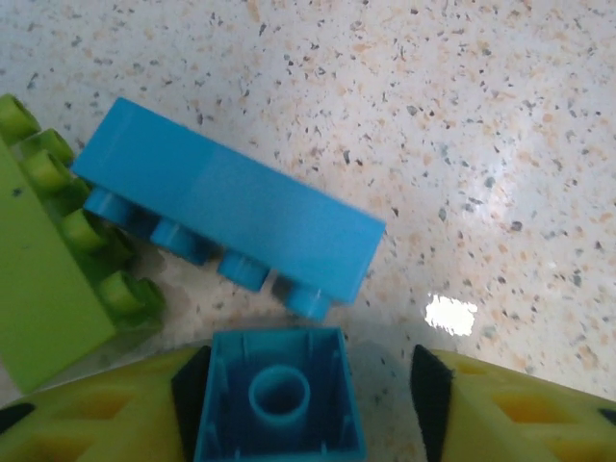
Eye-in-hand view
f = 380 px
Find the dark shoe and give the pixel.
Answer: not in frame
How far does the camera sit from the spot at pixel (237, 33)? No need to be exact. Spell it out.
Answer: twelve centimetres
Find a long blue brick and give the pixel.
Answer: (231, 207)
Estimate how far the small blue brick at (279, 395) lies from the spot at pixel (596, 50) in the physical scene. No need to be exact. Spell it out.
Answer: sixteen centimetres
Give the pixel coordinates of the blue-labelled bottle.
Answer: not in view
